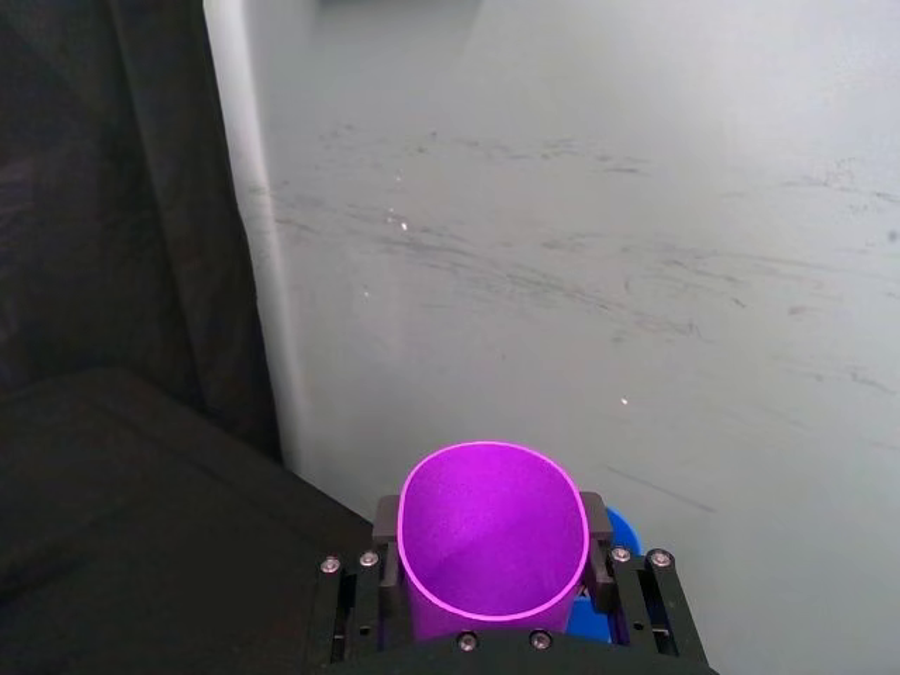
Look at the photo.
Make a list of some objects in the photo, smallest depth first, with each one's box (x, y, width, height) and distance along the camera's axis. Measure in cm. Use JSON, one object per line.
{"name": "black cloth", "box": [0, 371, 371, 304], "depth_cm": 46.9}
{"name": "black cloth", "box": [0, 0, 280, 457], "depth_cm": 72.5}

